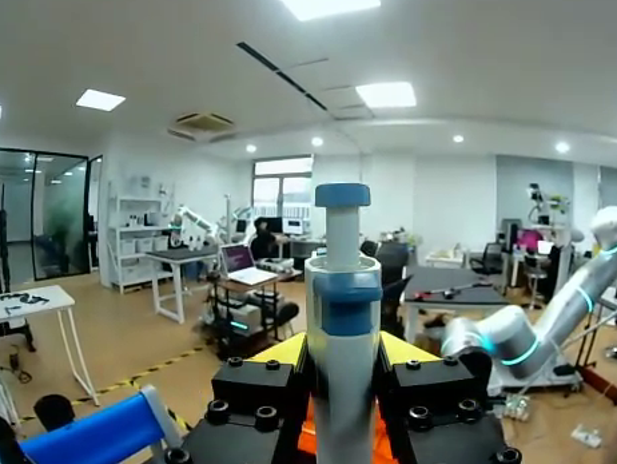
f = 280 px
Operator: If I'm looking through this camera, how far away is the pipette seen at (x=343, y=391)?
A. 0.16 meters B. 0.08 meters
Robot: B.
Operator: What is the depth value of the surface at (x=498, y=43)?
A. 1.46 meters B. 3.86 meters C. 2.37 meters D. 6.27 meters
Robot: A.
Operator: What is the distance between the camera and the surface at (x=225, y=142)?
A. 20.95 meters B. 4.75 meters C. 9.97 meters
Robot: B.
